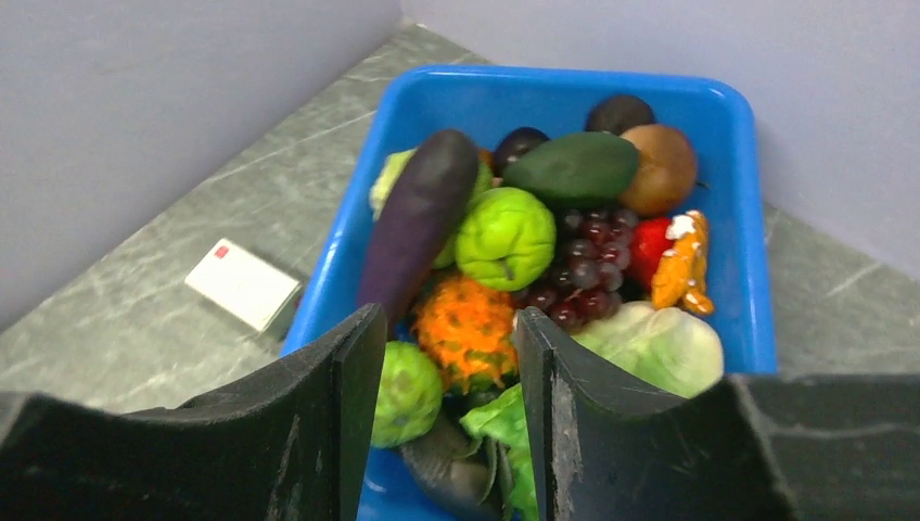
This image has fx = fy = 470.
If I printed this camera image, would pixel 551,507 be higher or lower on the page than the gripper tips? lower
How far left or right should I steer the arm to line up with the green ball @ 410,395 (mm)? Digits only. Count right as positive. -31
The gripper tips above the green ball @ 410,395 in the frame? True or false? true
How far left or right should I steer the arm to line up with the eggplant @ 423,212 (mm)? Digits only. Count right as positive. -22
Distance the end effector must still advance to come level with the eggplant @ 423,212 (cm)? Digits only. 12
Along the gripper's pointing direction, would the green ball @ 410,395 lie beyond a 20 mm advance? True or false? true
